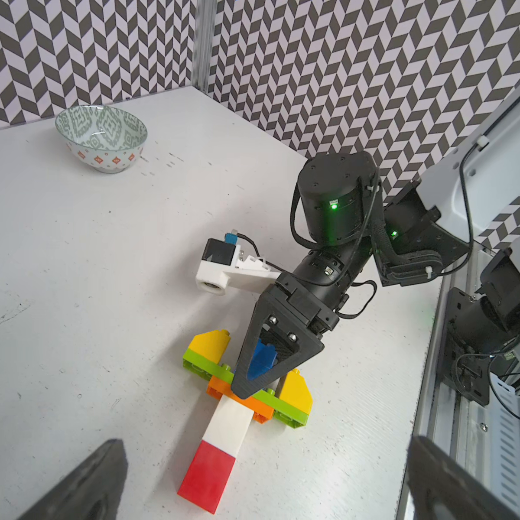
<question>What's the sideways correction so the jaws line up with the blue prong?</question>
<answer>11 millimetres to the right</answer>
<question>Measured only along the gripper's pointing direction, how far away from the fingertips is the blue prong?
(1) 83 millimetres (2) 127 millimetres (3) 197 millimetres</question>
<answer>(2)</answer>
